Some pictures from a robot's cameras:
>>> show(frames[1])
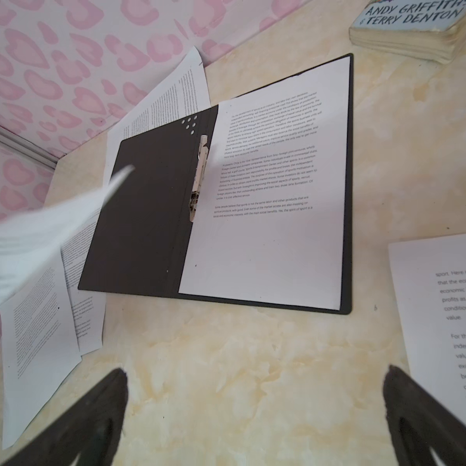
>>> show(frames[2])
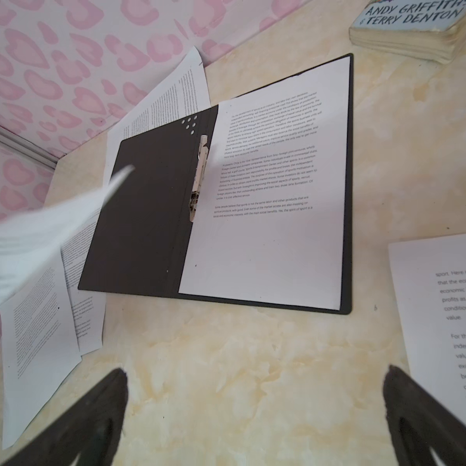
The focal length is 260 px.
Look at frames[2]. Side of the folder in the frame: left.
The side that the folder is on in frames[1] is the left.
